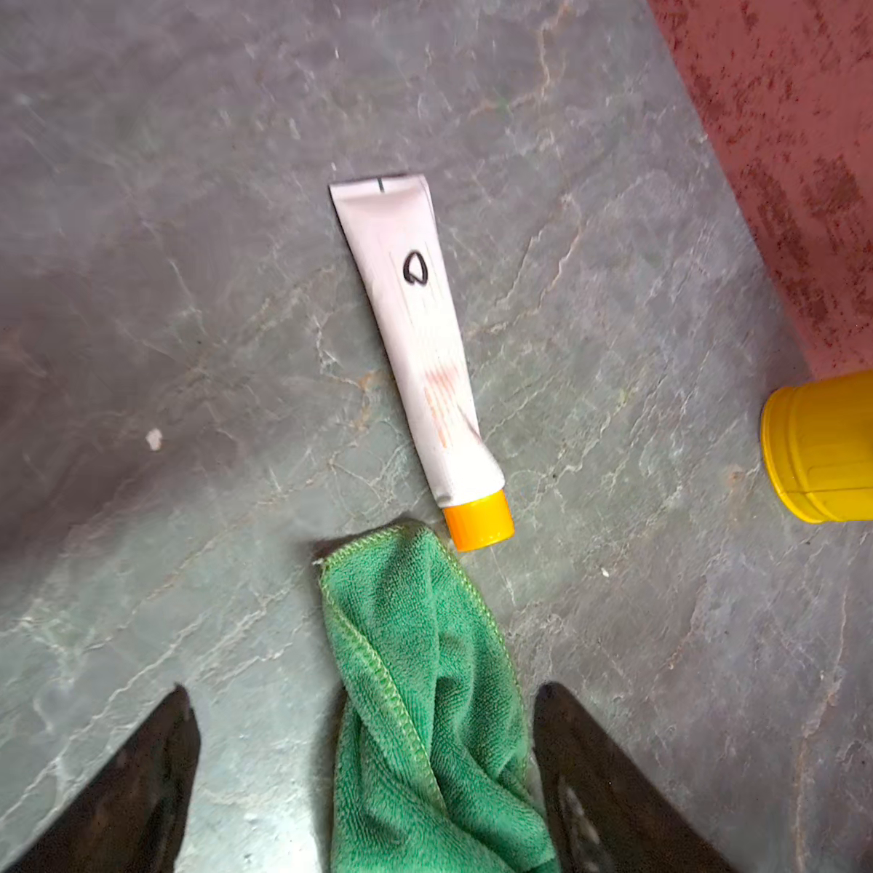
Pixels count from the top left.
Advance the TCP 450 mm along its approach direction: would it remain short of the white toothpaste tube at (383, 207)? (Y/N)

N

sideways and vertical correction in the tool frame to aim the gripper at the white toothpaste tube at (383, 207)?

right by 8 mm, up by 72 mm

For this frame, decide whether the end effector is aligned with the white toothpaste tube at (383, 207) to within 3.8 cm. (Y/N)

N

